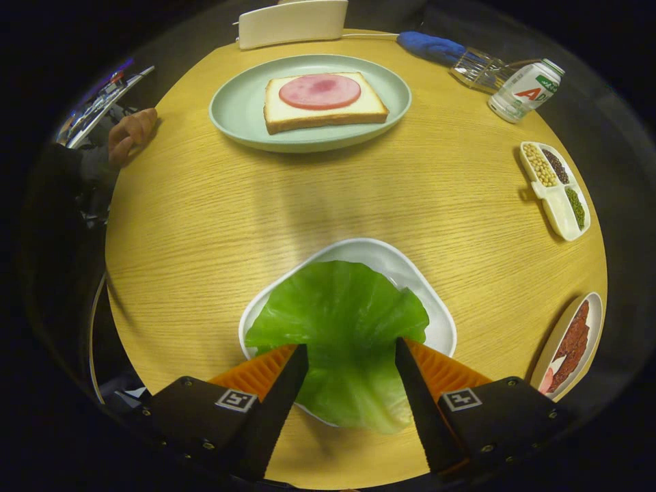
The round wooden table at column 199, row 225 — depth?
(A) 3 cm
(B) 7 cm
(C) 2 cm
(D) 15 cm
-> D
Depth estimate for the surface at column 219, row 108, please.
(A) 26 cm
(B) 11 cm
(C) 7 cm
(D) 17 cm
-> D
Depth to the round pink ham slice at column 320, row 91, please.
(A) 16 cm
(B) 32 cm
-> A
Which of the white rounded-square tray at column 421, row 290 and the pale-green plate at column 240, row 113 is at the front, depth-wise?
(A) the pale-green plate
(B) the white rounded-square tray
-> B
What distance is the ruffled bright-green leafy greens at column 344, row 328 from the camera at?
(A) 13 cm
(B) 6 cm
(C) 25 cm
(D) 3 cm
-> A
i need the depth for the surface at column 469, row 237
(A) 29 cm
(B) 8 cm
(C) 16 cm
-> C
